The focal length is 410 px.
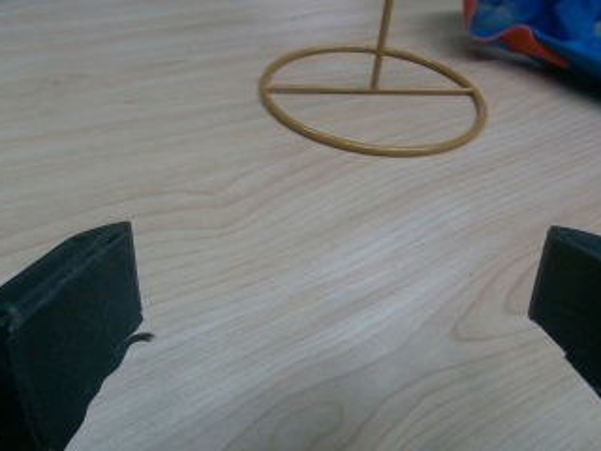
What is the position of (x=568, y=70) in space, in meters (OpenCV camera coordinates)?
(0.228, -0.132, 0.347)

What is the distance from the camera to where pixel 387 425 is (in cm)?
12.9

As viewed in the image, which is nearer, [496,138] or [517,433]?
[517,433]

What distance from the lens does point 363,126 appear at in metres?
0.261

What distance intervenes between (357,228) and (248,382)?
0.291ft

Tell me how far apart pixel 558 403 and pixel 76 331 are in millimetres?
150

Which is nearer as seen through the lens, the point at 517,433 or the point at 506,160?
the point at 517,433

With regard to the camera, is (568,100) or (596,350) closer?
(596,350)

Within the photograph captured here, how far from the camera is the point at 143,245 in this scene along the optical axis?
0.178 meters

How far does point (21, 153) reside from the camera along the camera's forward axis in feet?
0.725

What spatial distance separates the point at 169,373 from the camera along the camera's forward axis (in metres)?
0.137

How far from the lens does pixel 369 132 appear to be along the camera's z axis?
256 millimetres

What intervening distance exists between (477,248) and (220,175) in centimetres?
13.3

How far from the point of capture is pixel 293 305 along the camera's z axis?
0.525 ft

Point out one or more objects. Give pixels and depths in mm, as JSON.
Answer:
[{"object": "cap", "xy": [592, 36], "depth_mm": 349}]

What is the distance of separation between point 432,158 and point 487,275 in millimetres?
88

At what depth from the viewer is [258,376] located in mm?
138

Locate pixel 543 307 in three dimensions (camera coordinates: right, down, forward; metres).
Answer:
(0.054, 0.018, 0.090)
